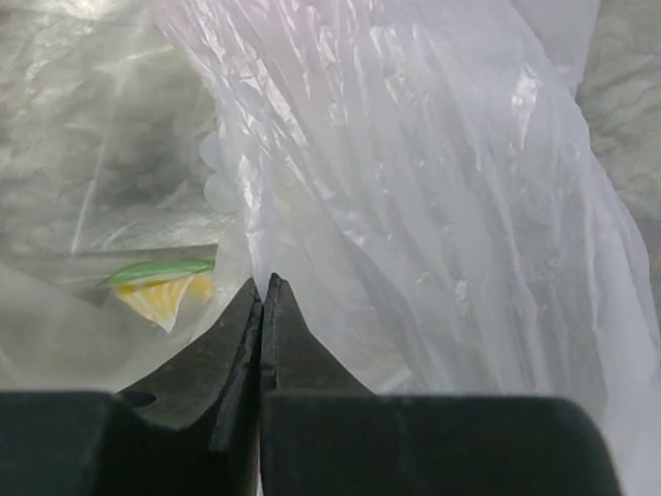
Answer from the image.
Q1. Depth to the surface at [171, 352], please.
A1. 238 mm

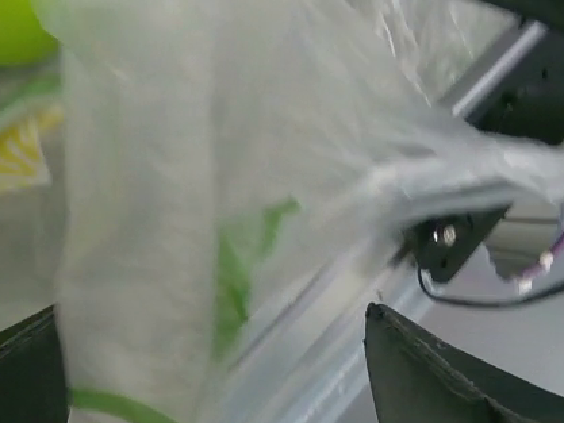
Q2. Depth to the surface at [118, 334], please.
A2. 128 mm

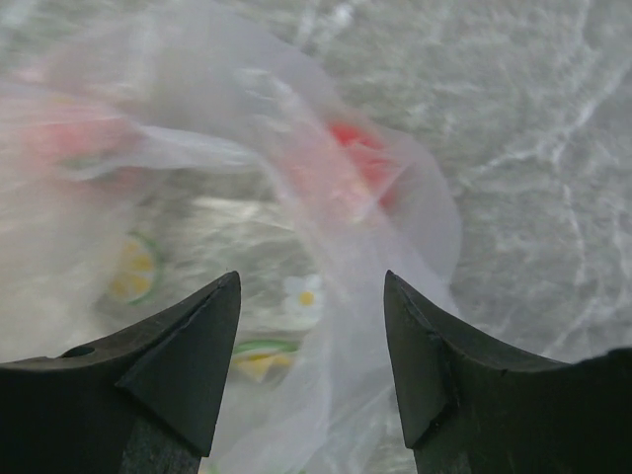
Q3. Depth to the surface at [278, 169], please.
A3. 326 mm

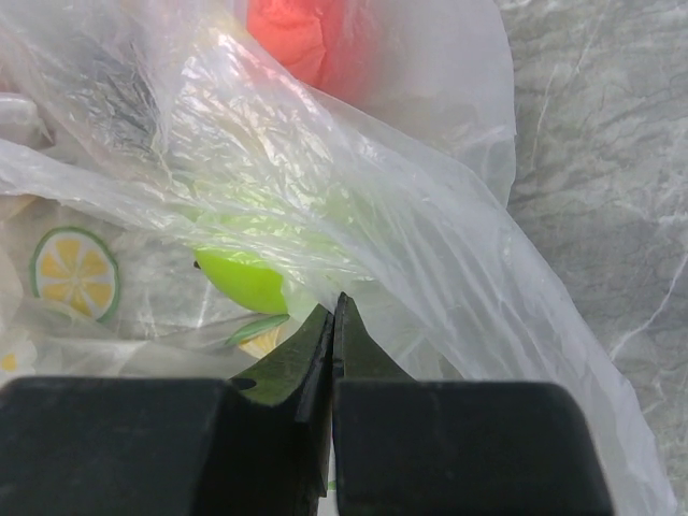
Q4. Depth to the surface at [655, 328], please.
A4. 205 mm

